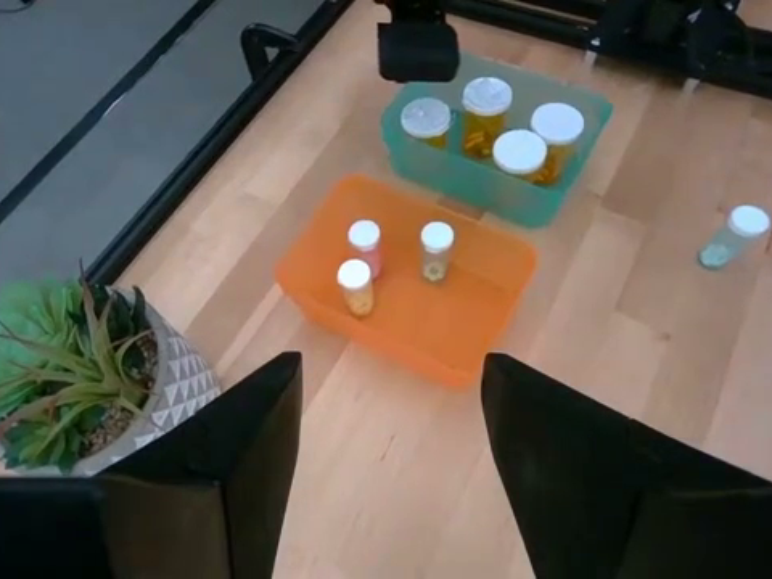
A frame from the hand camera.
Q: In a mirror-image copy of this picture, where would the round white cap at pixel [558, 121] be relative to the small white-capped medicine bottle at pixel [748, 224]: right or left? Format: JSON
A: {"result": "right"}
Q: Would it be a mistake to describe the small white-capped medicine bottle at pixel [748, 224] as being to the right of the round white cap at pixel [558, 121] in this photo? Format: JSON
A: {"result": "no"}
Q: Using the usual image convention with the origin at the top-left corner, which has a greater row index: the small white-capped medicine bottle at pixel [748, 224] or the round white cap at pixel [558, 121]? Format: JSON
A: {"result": "the small white-capped medicine bottle"}
